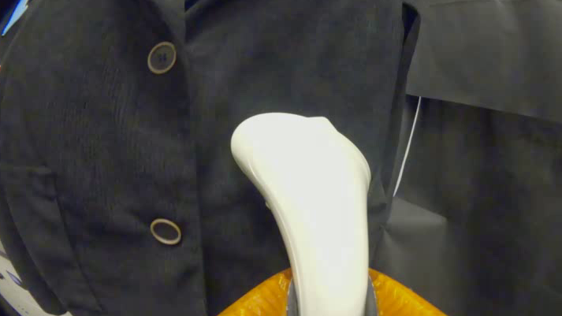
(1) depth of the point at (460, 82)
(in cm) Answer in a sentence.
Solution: The camera sees the point at (460, 82) at a depth of 47.1 centimetres.
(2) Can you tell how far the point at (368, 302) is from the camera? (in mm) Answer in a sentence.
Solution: From the viewpoint of this photo, the point at (368, 302) is 92 millimetres away.
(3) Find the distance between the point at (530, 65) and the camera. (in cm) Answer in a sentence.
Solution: From the lens, the point at (530, 65) is about 28.7 centimetres away.
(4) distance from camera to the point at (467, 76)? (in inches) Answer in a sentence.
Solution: Looking through the camera, the point at (467, 76) is about 17.8 inches away.
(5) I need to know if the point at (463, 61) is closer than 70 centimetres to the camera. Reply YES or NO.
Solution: YES
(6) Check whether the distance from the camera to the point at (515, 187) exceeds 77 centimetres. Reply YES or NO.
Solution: NO
